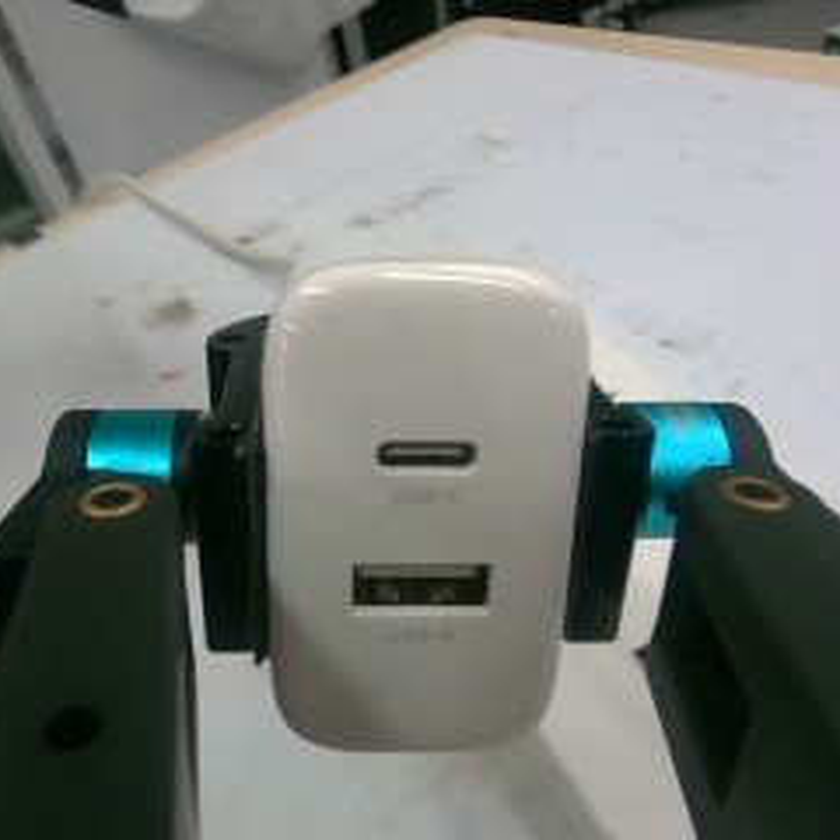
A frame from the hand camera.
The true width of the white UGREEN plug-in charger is 3 cm.
